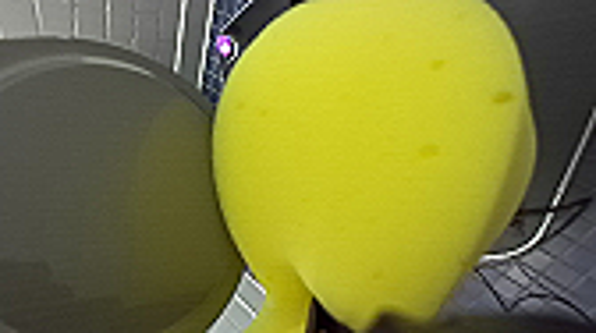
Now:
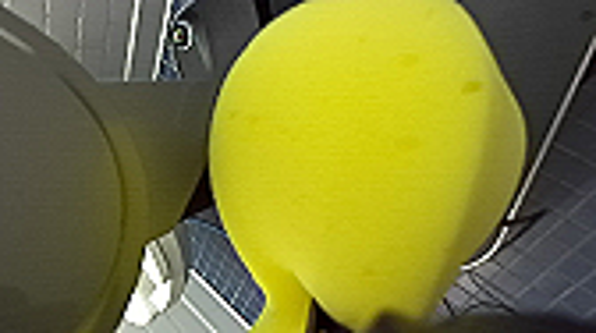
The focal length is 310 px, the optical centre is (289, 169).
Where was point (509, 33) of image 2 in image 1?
[546, 24]
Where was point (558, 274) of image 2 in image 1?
out of view
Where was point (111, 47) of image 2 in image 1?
[161, 62]
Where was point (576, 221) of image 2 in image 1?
out of view
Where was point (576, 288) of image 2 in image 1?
out of view
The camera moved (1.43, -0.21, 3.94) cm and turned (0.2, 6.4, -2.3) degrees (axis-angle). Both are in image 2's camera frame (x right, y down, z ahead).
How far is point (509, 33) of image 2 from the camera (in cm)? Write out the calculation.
Same point in image 1: (546, 24)
Lens distortion: small
Corrected for the turn = (546, 24) rotated by (-0.2, -6.4, 2.3) degrees = (497, 46)
Shift in y = 46 - 33 = 13 px
Pixels from centre = 46 - 169 = -123 px
Depth = (focal length × move down - pixels from centre × move ahead) / shift = (310 × (-0.21) - (-123) × 3.94) / 13 = (-65.1 - (-484.62)) / 13 = 419.52 / 13 = 32.3 cm
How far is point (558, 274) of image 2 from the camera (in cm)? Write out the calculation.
Same point in image 1: out of view, so can't triangulate
Depth by eye ≈ 62.4 cm
